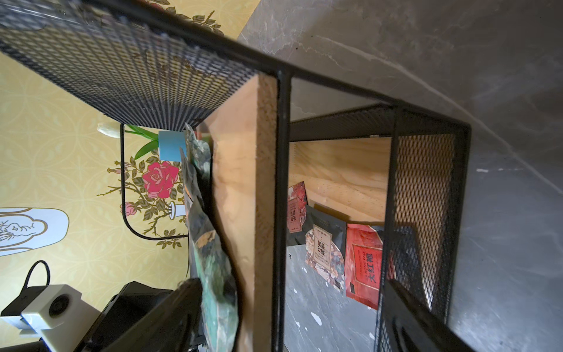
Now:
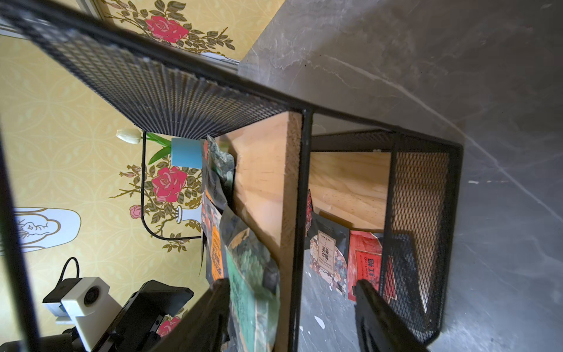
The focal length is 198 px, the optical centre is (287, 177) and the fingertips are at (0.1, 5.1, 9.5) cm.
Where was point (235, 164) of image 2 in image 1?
[211, 153]
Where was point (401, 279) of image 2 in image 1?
[403, 275]
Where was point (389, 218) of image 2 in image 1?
[391, 209]
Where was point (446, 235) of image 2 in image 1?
[452, 226]
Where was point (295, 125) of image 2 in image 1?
[268, 93]
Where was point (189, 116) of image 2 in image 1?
[162, 100]
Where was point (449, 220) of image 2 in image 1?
[456, 210]
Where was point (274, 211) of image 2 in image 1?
[246, 206]
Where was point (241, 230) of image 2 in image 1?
[207, 231]
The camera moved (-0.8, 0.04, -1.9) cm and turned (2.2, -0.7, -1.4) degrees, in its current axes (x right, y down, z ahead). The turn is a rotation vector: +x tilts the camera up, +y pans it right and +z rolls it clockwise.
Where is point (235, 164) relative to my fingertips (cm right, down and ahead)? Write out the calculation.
In image 1: (211, 153)
Lens distortion: small
Without the rotation = (211, 153) rotated by (-2.2, 0.7, 1.4) degrees = (215, 159)
Parallax in x = 215 - 235 = -20 px
Pixels from centre = 215 - 287 = -72 px
Depth = (focal length * move right - pixels from centre * move ahead) / parallax = (198 * (-0.8) - (-72) * (-1.9)) / (-20) = (-158.4 - 136.8) / (-20) = -295.2 / (-20) = 14.8 cm
Right of the camera = (x - centre x) * depth / focal length = (235 - 287) * 14.8 / 198 = -3.9 cm
Down from the camera = (y - centre y) * depth / focal length = (164 - 177) * 14.8 / 198 = -1.0 cm
Offset = (right, down, depth) - fingertips = (-3.9, -1.0, 14.8) - (0.1, 5.1, 9.5) = (-4.0, -6.1, 5.3) cm
Would the fingertips close on that exact spot? no
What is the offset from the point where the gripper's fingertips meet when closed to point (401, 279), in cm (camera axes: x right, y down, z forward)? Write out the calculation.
In image 1: (403, 275)
Lens distortion: small, but non-square pixels can throw off triangulation
Depth: about 18.7 cm
Right of the camera: about 10.8 cm
Down from the camera: about 9.0 cm
Offset = (right, down, depth) - fingertips = (10.8, 9.0, 18.7) - (0.1, 5.1, 9.5) = (10.7, 3.9, 9.2) cm
Would the fingertips close on that exact spot? no
